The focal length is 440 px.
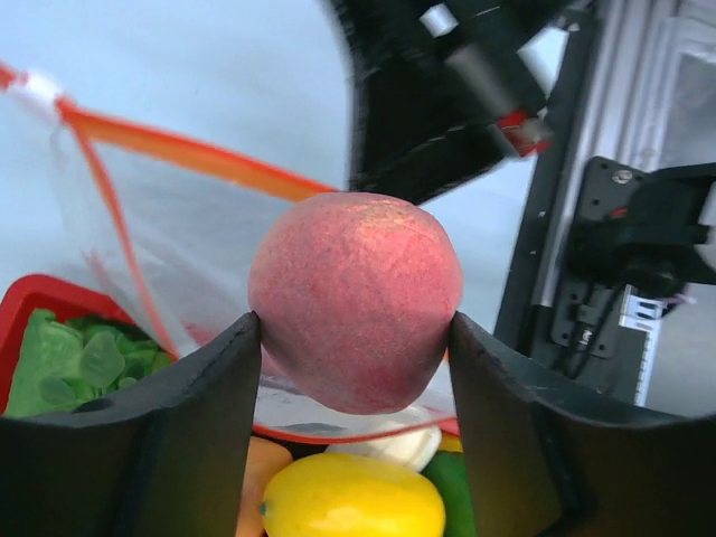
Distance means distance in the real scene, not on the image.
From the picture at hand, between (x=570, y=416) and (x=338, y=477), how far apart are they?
0.208 m

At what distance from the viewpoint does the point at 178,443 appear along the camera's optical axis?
0.076 meters

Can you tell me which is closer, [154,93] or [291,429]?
[291,429]

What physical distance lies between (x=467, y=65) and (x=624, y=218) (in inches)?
10.79

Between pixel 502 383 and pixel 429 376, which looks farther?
pixel 429 376

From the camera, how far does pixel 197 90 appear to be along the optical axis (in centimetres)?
41.3

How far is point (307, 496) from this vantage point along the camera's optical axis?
23.0 cm

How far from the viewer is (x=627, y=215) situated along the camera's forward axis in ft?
1.129

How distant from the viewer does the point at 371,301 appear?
0.412 feet

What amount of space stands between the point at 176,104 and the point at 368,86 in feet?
1.062

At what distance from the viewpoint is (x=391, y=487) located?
246mm

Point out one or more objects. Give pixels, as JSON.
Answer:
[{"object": "zip-top bag", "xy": [201, 257]}]

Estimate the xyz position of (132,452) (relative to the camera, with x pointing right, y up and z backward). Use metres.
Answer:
(-0.033, -0.027, -0.061)

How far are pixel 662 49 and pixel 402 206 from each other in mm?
515

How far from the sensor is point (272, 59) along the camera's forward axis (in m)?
0.426

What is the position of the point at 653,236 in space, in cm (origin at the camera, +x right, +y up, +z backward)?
(21.1, 2.0, -31.3)

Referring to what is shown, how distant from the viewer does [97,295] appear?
31.1cm

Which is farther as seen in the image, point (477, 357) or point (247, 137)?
point (247, 137)
